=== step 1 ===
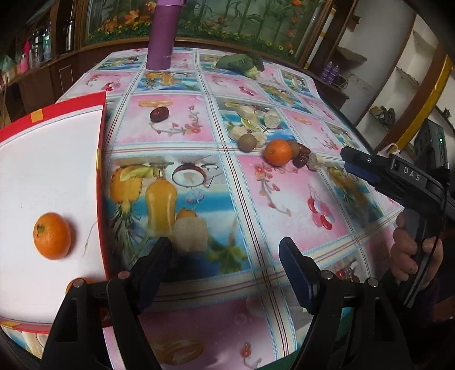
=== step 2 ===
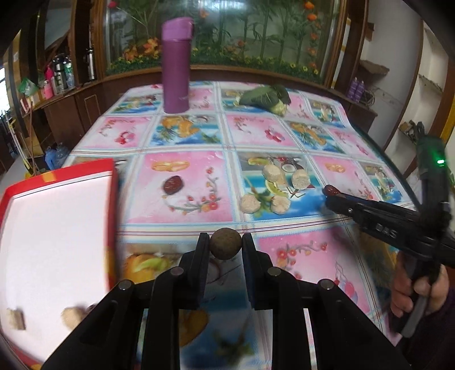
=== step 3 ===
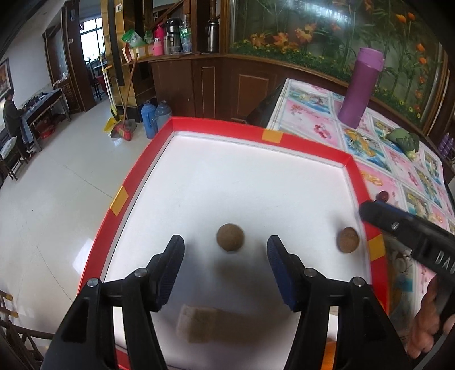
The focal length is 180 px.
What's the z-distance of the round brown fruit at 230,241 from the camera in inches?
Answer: 5.4 inches
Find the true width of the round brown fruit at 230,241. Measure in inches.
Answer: 0.9 inches
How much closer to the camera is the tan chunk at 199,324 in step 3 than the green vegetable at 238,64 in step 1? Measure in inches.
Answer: 12.0 inches
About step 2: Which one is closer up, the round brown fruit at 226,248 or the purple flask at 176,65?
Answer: The round brown fruit
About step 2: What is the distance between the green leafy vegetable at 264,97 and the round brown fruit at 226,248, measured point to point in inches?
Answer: 16.0 inches
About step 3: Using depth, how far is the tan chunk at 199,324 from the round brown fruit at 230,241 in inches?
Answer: 2.7 inches
